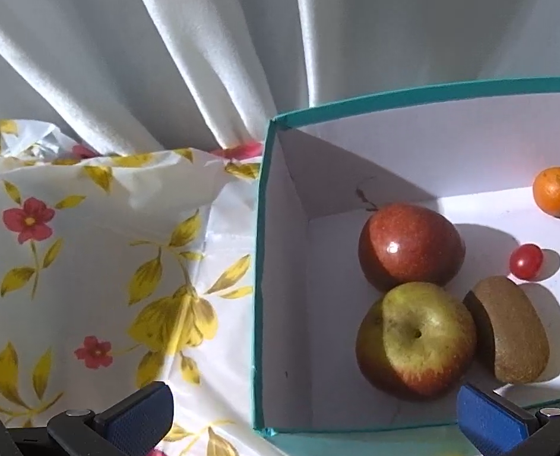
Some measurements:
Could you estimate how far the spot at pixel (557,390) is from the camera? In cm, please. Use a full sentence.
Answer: In this image, the depth of the spot at pixel (557,390) is roughly 22.3 centimetres.
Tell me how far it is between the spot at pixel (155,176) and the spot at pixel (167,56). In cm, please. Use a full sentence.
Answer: A string stretched from the spot at pixel (155,176) to the spot at pixel (167,56) would measure 12.3 centimetres.
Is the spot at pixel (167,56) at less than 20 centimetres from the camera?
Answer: No
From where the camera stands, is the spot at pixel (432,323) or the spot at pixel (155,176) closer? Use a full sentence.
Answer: Of the spot at pixel (432,323) and the spot at pixel (155,176), the camera is closer to the spot at pixel (432,323).
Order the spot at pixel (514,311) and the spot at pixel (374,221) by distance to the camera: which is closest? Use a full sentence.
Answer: Of the spot at pixel (514,311) and the spot at pixel (374,221), the lower depth value goes to the spot at pixel (514,311).
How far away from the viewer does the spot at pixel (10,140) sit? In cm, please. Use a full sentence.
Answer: In this image, the depth of the spot at pixel (10,140) is roughly 40.6 centimetres.
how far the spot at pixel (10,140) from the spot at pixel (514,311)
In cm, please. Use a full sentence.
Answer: Measured point to point, the spot at pixel (10,140) and the spot at pixel (514,311) are 48.1 centimetres apart.
